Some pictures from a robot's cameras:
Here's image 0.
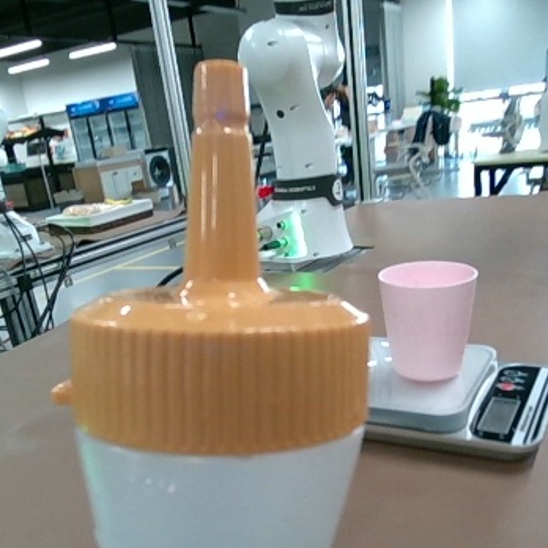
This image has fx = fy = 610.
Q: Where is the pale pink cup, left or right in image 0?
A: right
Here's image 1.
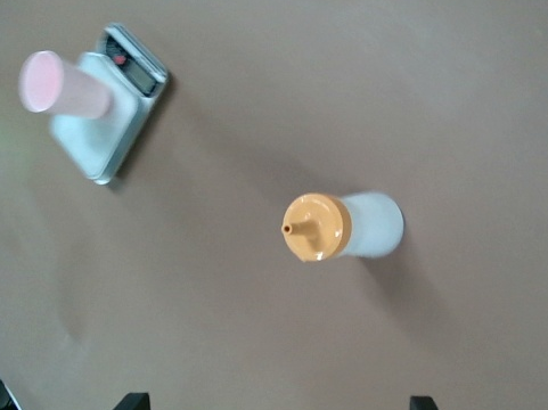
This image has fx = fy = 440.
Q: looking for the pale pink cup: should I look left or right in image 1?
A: left
